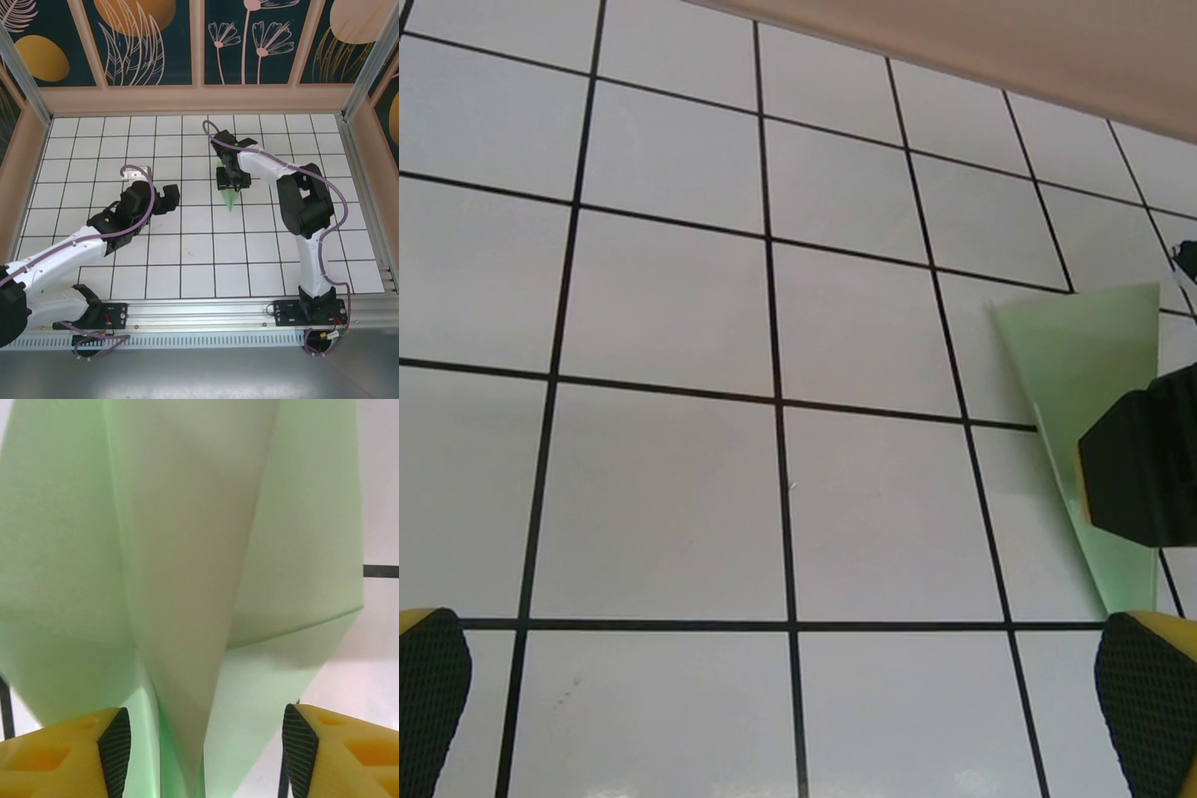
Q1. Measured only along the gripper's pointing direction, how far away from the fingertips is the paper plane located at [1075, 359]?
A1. About 10.8 inches

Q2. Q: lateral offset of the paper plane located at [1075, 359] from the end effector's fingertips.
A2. Right 6.6 inches

